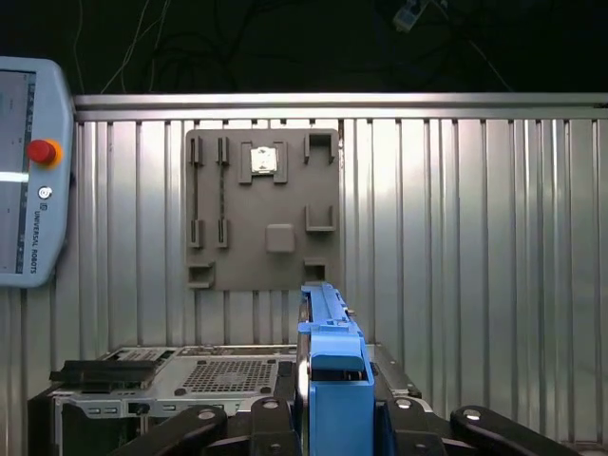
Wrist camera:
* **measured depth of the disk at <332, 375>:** 4.9 inches.
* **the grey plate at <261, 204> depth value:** 20.0 inches.
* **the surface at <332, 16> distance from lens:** 53.2 inches.
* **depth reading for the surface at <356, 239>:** 20.4 inches.
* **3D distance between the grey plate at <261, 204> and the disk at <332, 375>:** 15.7 inches.
